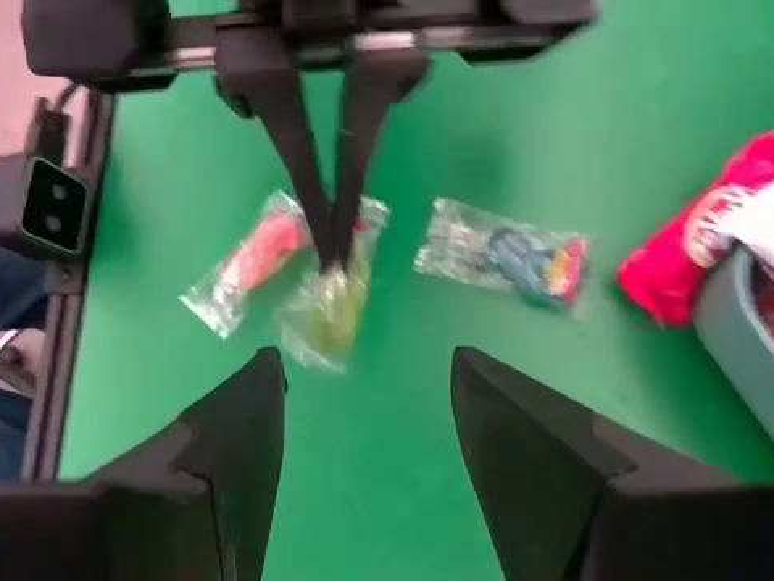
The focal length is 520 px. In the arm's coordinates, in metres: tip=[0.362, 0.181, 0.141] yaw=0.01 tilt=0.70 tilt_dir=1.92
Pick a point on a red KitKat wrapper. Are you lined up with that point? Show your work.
Red KitKat wrapper: pixel (665, 268)
Going straight down, the gripper lands at: (422, 415)
Error right in the image ≈ 0.102 m
Error up in the image ≈ 0.056 m
Image right, in the arm's axes = (cos(yaw), sin(yaw)) = (cos(0.01), sin(0.01)) = (1.000, 0.010)
Image up, in the arm's axes = (-sin(yaw), cos(yaw)) = (-0.010, 1.000)
Move = error right * image right + error up * image up = 0.102 * (1.000, 0.010) + 0.056 * (-0.010, 1.000) = (0.101, 0.057) m
Goal = tip + move = (0.362, 0.181) + (0.101, 0.057) = (0.463, 0.238) m
Length of the move = sqrt(0.101^2 + 0.057^2) = 0.116 m
Lined up (within 0.02 m)? 0.116 >= 0.02, so no
